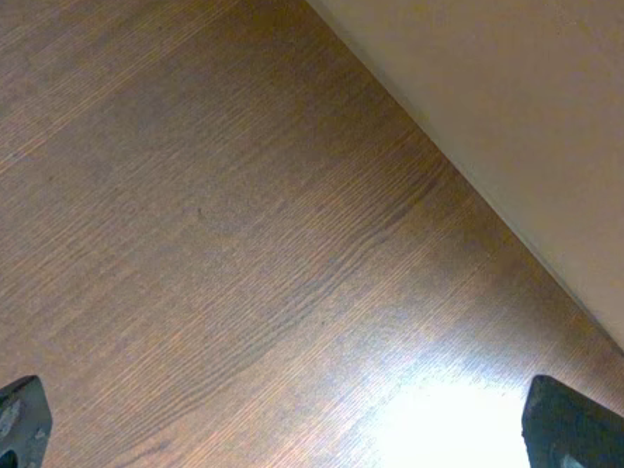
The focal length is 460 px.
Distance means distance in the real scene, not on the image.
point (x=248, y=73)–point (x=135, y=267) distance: 21.4 centimeters
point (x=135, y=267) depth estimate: 39.7 centimeters
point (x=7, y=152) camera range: 39.2 centimeters
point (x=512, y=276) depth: 46.1 centimeters
